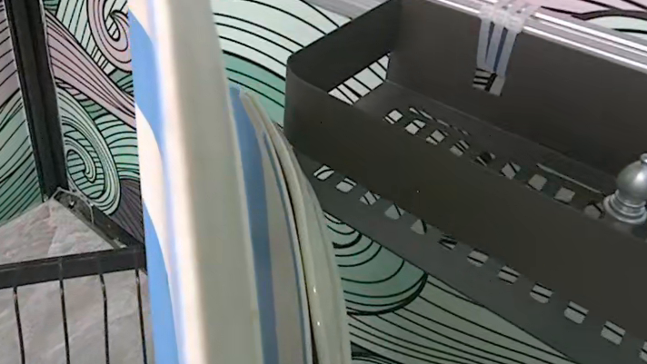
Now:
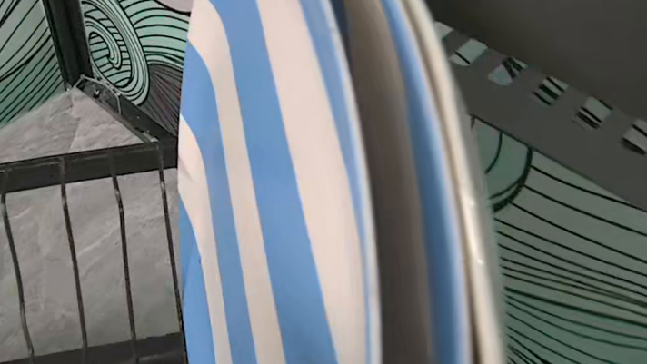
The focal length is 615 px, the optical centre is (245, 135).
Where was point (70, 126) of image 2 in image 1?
[47, 234]
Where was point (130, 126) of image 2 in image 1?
[101, 234]
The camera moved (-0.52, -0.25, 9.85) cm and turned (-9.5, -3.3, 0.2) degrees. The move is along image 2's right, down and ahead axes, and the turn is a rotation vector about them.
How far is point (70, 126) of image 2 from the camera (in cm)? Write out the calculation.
Match in image 1: (47, 234)
Lens distortion: small
Without the rotation = (47, 234) rotated by (9.5, 3.3, -0.2) degrees = (88, 131)
Disparity in x = 88 - 70 = 18 px
Pixels from centre = 88 - 245 = -157 px
Depth = (focal length × move right - pixels from centre × move ahead) / disparity = (615 × (-0.52) - (-157) × 9.85) / 18 = (-319.8 - (-1546.45)) / 18 = 1226.65 / 18 = 68.1 cm
